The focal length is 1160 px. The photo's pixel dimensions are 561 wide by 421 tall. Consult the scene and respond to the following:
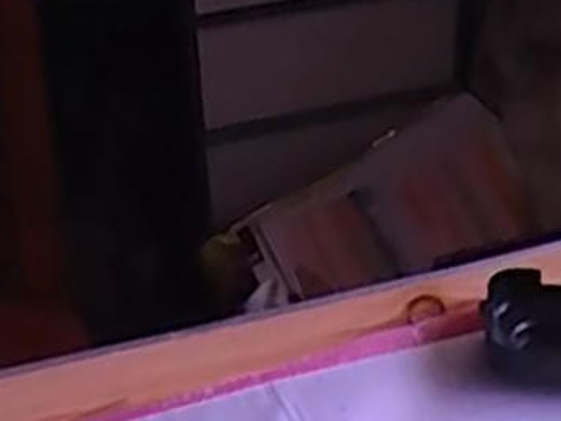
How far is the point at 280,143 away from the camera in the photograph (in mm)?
1317

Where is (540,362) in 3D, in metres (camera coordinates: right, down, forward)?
(0.108, 0.063, 0.481)

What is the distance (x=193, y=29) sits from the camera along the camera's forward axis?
1.22 m

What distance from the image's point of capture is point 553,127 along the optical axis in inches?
50.67

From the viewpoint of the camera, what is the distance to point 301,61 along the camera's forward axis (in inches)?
49.86

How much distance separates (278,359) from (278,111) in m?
0.82

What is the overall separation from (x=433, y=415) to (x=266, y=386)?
6.9 centimetres

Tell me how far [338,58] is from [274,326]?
80.4 cm

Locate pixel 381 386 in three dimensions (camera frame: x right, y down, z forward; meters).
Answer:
(0.041, 0.072, 0.475)

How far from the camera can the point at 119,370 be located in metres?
0.49

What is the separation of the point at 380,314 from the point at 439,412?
0.197 feet

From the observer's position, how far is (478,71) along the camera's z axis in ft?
4.49

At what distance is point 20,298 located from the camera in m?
1.06

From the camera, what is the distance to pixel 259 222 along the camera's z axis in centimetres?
131.3

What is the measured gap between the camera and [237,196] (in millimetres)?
1342

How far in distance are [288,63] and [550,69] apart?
0.961 feet

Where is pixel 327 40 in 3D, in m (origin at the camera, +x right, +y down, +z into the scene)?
(0.051, -0.185, 1.256)
